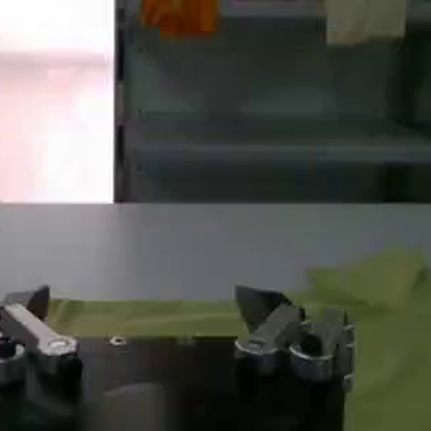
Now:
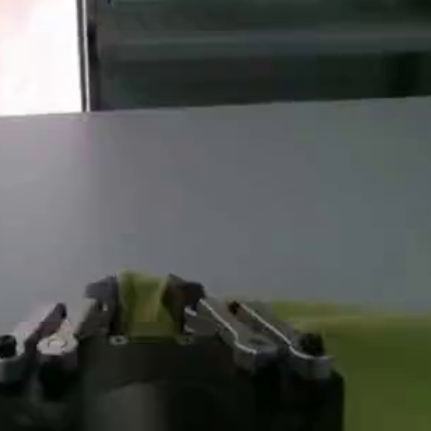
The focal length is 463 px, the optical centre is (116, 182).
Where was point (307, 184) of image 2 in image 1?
[220, 251]
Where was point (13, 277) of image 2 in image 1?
[54, 284]
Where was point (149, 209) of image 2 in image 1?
[128, 259]
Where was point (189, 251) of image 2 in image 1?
[144, 279]
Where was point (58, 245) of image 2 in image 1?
[77, 272]
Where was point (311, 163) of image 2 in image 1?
[228, 240]
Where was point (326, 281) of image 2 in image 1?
[208, 296]
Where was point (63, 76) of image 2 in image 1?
[100, 168]
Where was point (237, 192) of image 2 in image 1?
[179, 253]
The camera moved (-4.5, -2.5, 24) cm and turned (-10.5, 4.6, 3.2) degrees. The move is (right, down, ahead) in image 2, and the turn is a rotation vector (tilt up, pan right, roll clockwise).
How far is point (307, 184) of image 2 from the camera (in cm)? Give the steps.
Same point in image 1: (220, 251)
Lens distortion: small
Corrected for the turn = (220, 251) rotated by (10.5, -4.6, -3.2) degrees = (182, 161)
Shift in x = 182 - 307 = -125 px
Pixels from centre = 182 - 116 = 66 px
Depth = (focal length * move right - pixels from centre * move ahead) / shift = (463 * (-4.5) - 66 * 24) / (-125) = (-2083.5 - 1584) / (-125) = -3667.5 / (-125) = 29.3 cm
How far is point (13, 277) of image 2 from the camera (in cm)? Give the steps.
Same point in image 1: (54, 284)
Lens distortion: small
Corrected for the turn = (54, 284) rotated by (10.5, -4.6, -3.2) degrees = (21, 203)
Shift in y = 203 - 277 = -74 px
Pixels from centre = 203 - 182 = 21 px
Depth = (focal length * move down - pixels from centre * move ahead) / shift = (463 * (-2.5) - 21 * 24) / (-74) = (-1157.5 - 504) / (-74) = -1661.5 / (-74) = 22.5 cm
